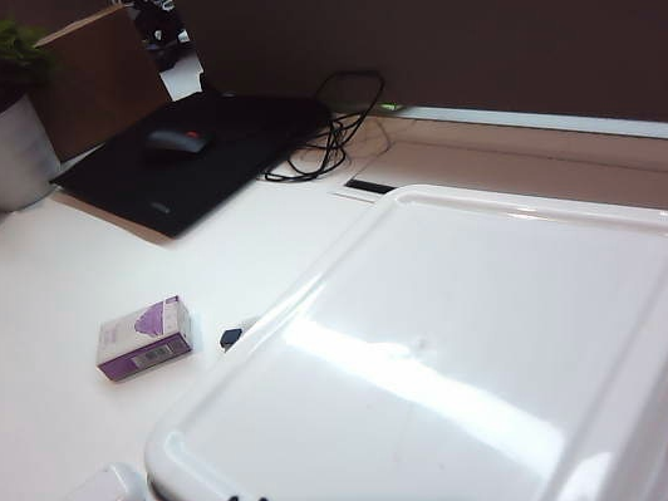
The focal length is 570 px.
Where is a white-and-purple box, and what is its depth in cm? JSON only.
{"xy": [150, 335], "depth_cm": 46.8}
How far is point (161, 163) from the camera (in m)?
0.75
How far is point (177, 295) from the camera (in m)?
0.50
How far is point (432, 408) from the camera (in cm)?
16.8
